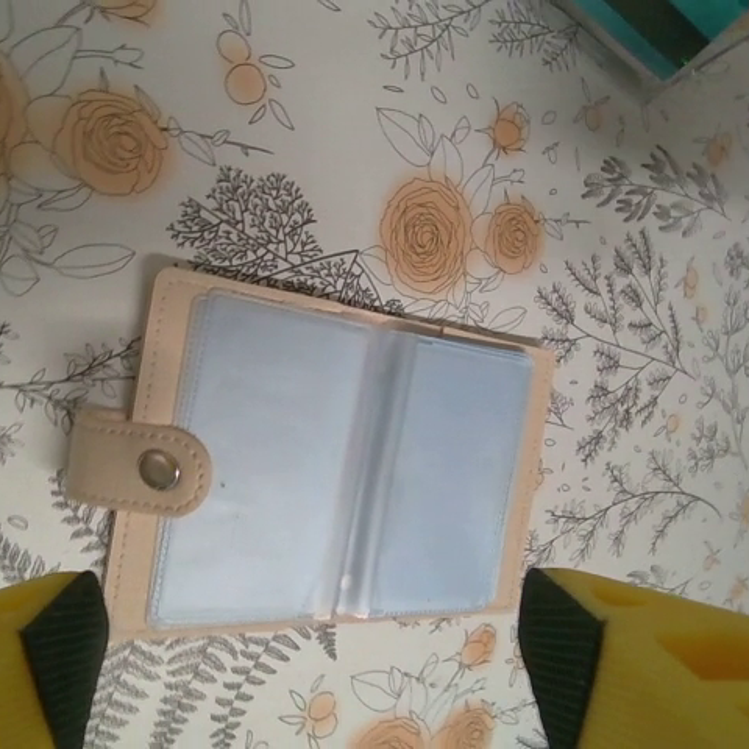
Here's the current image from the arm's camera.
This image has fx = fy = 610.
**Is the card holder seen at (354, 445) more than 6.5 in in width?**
no

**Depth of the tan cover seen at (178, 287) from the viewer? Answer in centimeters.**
16.1 cm

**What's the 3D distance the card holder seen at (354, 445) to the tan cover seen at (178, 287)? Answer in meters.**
0.075 m

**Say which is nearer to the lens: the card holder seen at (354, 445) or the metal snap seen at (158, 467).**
the metal snap

